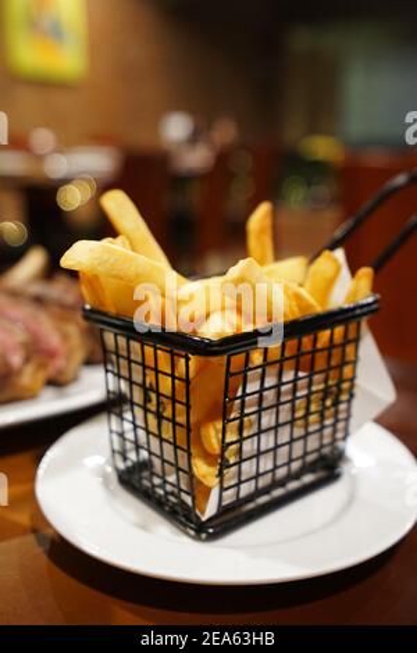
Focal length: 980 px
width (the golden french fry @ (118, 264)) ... 0.5 in
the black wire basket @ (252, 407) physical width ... 4.3 in
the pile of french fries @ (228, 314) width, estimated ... 4.1 in
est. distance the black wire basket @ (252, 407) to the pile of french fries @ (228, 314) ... 1.8 in
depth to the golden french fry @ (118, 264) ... 15.5 in
